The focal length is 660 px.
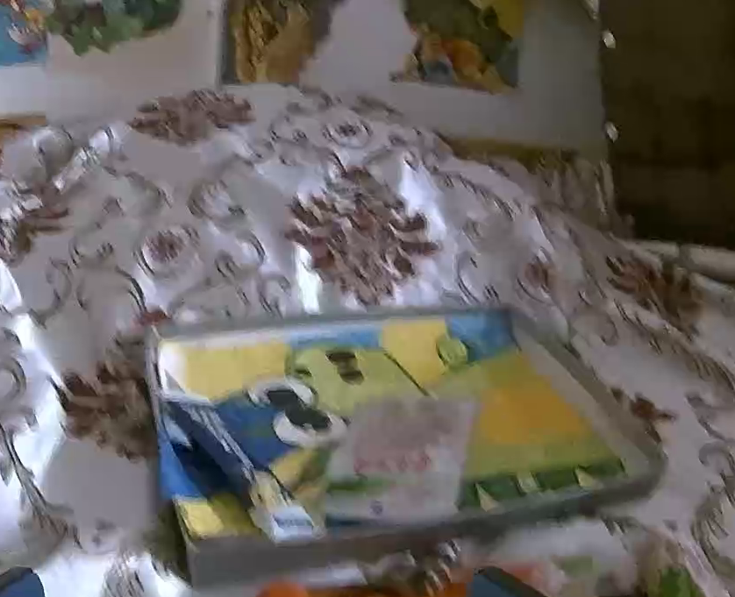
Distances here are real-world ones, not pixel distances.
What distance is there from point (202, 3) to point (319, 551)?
0.998 m

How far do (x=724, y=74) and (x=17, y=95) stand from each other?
44.64 inches

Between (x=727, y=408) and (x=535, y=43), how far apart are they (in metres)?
0.813

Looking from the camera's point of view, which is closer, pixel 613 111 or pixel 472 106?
pixel 613 111

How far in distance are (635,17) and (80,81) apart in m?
0.914

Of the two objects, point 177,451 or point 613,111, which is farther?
point 613,111

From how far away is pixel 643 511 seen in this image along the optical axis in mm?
431

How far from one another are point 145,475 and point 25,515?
0.083 m

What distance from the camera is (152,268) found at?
0.586 m

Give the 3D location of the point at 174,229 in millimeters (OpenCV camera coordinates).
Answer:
(-188, -72, 631)

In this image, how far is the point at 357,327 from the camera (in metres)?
0.601

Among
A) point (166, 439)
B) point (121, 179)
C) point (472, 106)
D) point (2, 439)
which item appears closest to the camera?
point (2, 439)

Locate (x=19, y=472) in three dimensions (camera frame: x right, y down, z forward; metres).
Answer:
(-0.211, 0.102, 0.349)

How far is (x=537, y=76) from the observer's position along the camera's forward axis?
1.168m

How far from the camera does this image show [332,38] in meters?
1.099

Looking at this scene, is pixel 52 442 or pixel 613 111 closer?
pixel 52 442

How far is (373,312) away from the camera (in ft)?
1.969

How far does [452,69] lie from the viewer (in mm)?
1145

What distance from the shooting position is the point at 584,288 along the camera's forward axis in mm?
692

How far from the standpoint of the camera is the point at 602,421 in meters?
0.523

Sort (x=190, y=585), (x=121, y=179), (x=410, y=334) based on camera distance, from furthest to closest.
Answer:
(x=121, y=179) > (x=410, y=334) > (x=190, y=585)

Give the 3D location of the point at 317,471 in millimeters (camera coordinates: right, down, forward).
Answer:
(-34, 119, 442)

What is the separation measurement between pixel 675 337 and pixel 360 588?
459mm
